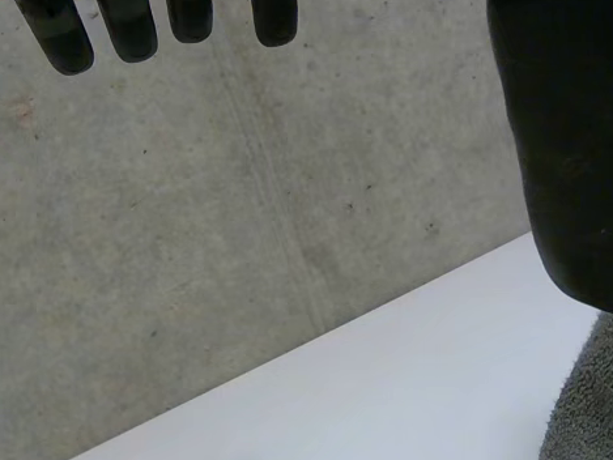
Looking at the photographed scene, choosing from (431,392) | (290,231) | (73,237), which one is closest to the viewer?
(431,392)

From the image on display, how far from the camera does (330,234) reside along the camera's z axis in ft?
2.360

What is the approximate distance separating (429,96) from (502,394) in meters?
0.438

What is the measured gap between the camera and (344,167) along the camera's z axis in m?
0.717

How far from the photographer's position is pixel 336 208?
719 mm

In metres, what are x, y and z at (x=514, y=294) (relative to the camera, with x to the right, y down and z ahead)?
(0.261, 0.081, 0.658)

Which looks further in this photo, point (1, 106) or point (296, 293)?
point (296, 293)

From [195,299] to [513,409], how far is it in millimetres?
387

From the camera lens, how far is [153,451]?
0.594 m

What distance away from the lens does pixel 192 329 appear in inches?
26.20

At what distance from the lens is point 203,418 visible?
623mm

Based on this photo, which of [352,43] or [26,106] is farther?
[352,43]

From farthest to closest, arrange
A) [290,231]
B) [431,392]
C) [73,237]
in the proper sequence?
[290,231], [73,237], [431,392]

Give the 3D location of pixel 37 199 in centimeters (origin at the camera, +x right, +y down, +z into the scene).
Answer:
(-31.5, -3.6, 58.7)

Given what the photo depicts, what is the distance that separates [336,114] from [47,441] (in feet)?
1.813

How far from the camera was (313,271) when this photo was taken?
2.346ft

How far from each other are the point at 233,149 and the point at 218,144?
0.020m

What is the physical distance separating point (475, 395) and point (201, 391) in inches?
13.74

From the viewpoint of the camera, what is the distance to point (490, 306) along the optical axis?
2.135ft

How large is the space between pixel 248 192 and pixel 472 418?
1.223ft

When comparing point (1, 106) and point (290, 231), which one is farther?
point (290, 231)

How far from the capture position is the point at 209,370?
0.678 metres

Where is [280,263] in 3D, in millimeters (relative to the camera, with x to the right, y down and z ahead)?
(-36, 45, 698)
